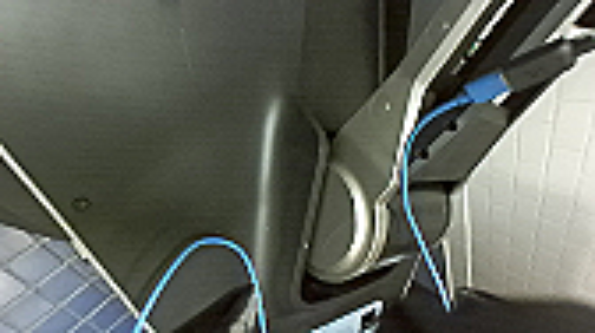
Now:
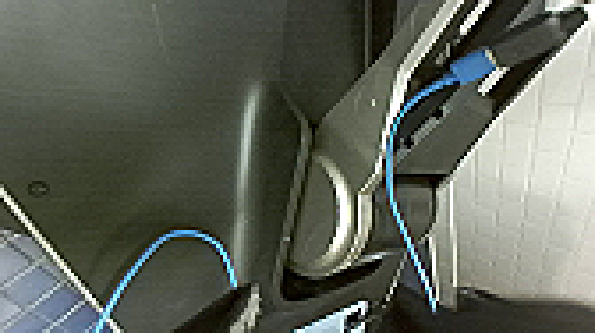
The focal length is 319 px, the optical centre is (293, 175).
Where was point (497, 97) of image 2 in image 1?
[511, 107]
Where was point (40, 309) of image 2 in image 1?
[71, 306]
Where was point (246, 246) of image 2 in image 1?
[267, 250]
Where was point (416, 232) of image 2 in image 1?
[430, 236]
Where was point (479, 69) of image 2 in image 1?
[493, 90]
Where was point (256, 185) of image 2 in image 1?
[276, 194]
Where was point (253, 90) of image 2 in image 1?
[272, 103]
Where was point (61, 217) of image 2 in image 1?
[102, 229]
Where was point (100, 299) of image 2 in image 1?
[137, 304]
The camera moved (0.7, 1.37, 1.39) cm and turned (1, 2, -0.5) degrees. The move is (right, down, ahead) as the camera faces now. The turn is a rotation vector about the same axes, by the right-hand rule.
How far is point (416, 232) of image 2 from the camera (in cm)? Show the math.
In image 1: (430, 236)
Lens distortion: small
Corrected for the turn = (430, 236) rotated by (-1, -2, 0.5) degrees = (417, 242)
Disparity in y = 242 - 232 = 10 px
Pixels from centre = 242 - 175 = 67 px
Depth = (focal length * move down - pixels from centre * move ahead) / disparity = (319 * 1.37 - 67 * 1.39) / 10 = (437.03 - 93.13) / 10 = 343.9 / 10 = 34.4 cm
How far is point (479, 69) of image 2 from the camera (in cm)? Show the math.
In image 1: (493, 90)
Lens distortion: small
Corrected for the turn = (493, 90) rotated by (-1, -2, 0.5) degrees = (478, 99)
Disparity in y = 99 - 69 = 30 px
Pixels from centre = 99 - 175 = -76 px
Depth = (focal length * move down - pixels from centre * move ahead) / disparity = (319 * 1.37 - (-76) * 1.39) / 30 = (437.03 - (-105.64)) / 30 = 542.67 / 30 = 18.1 cm
